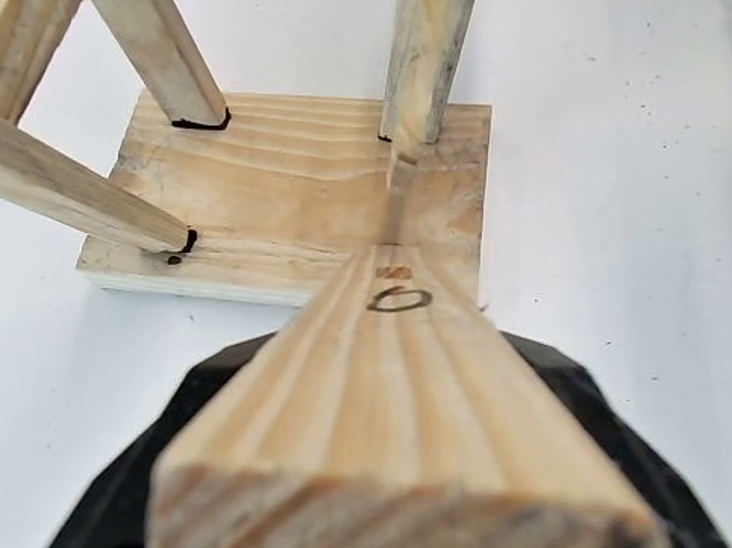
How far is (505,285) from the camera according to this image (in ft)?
0.886

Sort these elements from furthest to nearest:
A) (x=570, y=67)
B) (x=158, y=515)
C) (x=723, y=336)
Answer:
(x=570, y=67) → (x=723, y=336) → (x=158, y=515)

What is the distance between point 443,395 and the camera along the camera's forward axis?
0.061 meters

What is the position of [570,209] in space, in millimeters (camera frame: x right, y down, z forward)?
(128, -40, 285)

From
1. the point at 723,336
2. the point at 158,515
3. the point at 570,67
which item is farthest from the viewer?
the point at 570,67

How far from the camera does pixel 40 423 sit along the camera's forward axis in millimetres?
274

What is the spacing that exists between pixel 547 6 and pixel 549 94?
83 mm

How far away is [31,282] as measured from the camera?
309 millimetres

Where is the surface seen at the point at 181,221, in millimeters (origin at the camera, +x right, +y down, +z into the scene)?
(-104, -29, 265)

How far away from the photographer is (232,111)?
29.8cm

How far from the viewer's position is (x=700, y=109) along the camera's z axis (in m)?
0.304

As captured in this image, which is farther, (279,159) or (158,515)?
(279,159)

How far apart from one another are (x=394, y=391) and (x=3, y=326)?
33.5cm

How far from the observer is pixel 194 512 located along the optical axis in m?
0.048

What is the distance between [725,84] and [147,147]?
0.382 metres

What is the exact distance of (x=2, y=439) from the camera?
0.896 feet

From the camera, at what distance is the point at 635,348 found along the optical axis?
249 mm

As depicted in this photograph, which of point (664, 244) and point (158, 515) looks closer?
point (158, 515)

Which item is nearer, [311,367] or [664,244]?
[311,367]

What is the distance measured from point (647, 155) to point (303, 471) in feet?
1.074

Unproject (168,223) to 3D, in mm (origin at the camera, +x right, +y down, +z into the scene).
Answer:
(-106, -27, 252)

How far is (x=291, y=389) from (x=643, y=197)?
0.294 m

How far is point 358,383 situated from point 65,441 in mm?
281
